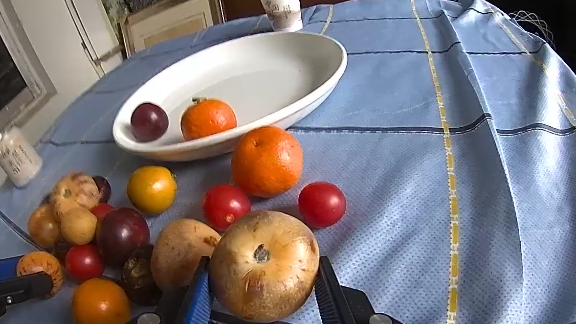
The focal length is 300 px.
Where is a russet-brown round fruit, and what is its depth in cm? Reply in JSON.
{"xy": [264, 265], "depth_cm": 10.5}
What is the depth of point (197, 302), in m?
0.091
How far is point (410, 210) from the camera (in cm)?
16.5
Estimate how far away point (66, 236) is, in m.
0.178
